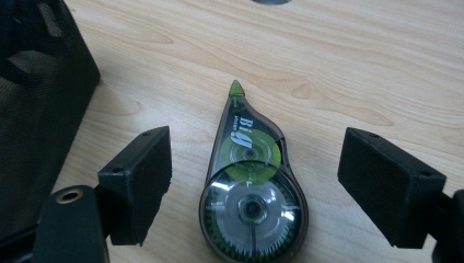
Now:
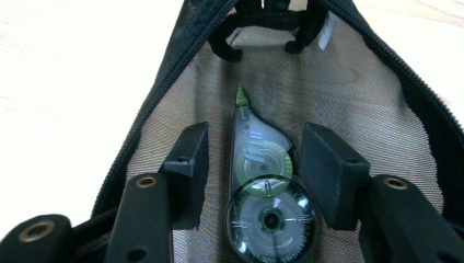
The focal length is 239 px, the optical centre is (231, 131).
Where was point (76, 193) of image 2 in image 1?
out of view
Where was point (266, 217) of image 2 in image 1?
moved
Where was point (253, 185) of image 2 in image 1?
moved
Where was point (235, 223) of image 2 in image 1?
moved
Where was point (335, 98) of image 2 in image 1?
[111, 127]
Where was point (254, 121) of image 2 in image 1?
moved
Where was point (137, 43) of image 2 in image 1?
out of view
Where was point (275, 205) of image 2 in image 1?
moved
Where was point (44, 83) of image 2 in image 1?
out of view
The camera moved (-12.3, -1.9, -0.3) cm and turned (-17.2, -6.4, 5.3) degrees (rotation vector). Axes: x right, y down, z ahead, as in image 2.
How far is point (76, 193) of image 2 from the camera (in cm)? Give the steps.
Match in image 1: out of view, so can't triangulate
Depth: about 15.5 cm
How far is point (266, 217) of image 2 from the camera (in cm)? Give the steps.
Match in image 1: it moved, so can't triangulate
Depth: about 9.3 cm
